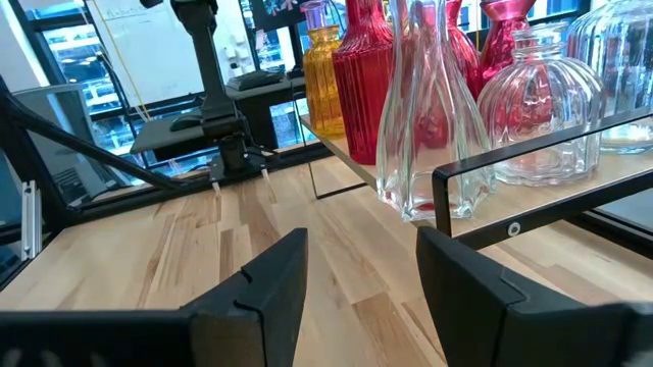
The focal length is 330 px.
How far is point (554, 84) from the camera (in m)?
0.175
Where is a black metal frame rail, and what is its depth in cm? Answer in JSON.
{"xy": [567, 209], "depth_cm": 16.8}
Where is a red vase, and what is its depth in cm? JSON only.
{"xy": [363, 52], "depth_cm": 23.4}
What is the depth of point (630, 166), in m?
0.182
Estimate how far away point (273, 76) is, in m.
1.179
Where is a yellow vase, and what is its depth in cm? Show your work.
Location: (328, 125)
Opposite edges: (320, 28), (325, 137)
Apparent size = √((325 − 320)² + (137 − 28)²) = 109 px
Actual size ≈ 11.2 cm
Distance from the camera = focal length × actual size ÷ apparent size = 330 × 11.2 ÷ 109 = 33.9 cm
